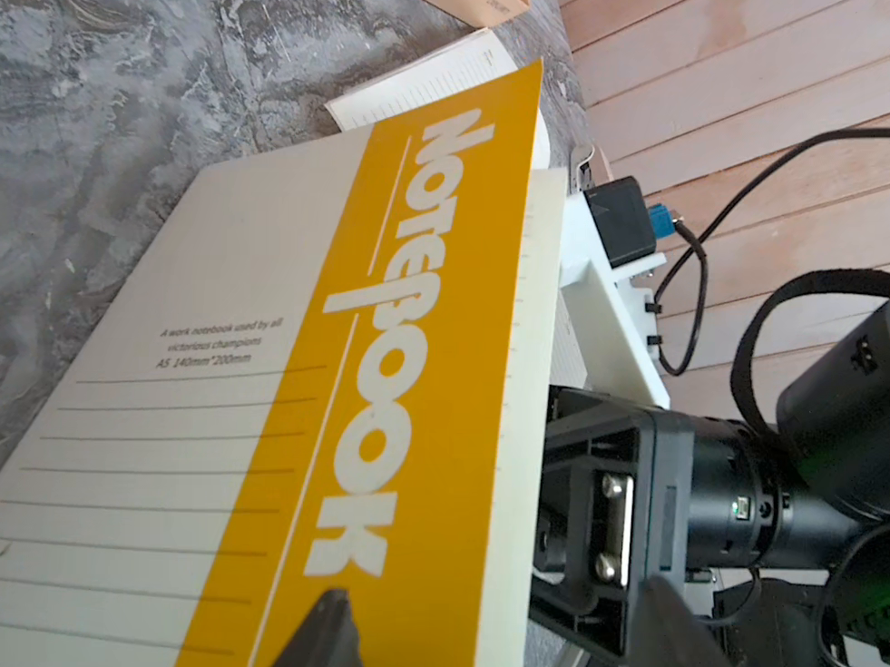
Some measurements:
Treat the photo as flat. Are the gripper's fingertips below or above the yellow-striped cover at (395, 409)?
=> below
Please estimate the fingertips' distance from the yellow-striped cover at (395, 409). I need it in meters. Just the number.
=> 0.044
